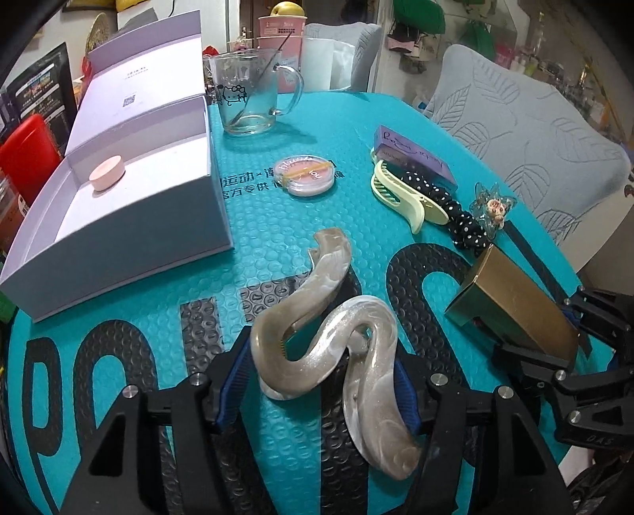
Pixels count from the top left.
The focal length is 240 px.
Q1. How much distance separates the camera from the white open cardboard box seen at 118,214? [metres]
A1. 0.097 metres

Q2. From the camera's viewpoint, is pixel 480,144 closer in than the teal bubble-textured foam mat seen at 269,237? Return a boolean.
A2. False

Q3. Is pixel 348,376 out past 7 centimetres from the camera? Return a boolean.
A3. True

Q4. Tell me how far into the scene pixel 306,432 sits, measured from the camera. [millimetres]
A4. 96 millimetres

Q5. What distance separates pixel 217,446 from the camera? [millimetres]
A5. 87 millimetres

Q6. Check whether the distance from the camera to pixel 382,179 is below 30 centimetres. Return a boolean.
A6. True

